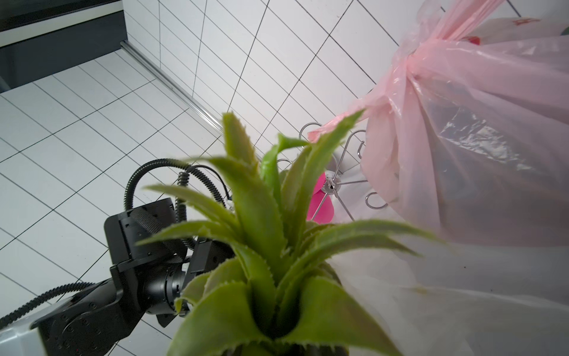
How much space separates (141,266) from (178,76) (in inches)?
30.59

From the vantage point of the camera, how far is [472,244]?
9.46 inches

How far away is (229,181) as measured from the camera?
6.3cm

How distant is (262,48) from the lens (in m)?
0.569

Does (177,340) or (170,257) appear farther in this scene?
(170,257)

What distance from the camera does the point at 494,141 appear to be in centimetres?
16.9

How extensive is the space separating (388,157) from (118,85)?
0.912 m

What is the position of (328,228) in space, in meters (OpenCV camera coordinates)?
(0.019, 0.017, 0.071)

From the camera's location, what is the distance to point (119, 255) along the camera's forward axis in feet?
0.750

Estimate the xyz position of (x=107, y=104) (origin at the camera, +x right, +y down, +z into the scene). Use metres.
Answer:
(-0.584, -0.236, 0.685)

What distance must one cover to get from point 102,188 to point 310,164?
0.744 meters

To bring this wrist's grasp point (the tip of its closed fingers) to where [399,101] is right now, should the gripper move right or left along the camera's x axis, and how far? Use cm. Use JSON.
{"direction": "right", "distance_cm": 12.4}

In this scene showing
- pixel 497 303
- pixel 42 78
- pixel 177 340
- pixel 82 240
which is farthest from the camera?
pixel 42 78

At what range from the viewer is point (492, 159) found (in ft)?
0.578

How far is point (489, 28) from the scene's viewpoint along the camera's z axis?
16.8cm

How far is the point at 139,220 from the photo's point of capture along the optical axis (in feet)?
0.751

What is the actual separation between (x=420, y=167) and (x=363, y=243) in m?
0.208

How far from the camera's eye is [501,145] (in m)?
0.166

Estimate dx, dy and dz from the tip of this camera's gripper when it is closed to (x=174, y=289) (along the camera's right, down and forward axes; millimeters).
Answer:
(-115, 65, 128)

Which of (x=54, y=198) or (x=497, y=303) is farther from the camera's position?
(x=54, y=198)

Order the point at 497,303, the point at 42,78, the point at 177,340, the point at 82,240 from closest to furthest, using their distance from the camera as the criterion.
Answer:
the point at 177,340
the point at 497,303
the point at 82,240
the point at 42,78

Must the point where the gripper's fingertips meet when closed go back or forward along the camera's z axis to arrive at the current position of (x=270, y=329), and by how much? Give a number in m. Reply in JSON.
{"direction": "back", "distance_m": 0.028}

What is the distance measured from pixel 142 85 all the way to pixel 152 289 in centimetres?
80.5

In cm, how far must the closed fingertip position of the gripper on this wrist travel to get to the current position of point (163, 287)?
20.1

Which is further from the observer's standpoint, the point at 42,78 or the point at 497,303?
the point at 42,78

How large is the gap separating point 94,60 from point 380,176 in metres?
1.005

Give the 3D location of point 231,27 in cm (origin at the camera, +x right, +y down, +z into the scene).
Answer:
(-13.0, -40.2, 57.0)
